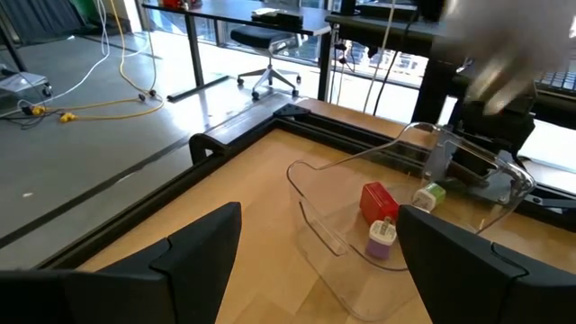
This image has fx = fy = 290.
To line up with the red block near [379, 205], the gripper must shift right.
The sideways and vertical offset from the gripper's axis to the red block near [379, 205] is 0.103 m to the right and 0.121 m down.
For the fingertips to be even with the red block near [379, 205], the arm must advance 0.238 m.
